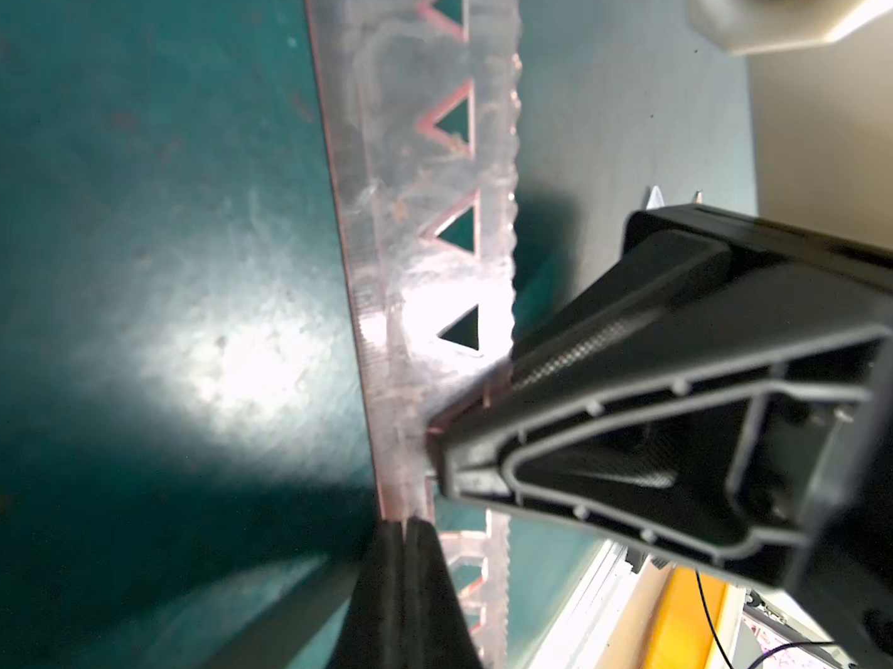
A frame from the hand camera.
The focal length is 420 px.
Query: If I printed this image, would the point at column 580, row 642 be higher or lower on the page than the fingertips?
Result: Lower
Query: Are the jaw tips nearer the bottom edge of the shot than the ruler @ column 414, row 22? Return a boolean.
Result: True
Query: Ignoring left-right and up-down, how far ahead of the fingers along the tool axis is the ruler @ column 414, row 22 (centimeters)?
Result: 1.0 cm
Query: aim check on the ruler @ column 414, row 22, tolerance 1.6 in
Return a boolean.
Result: False
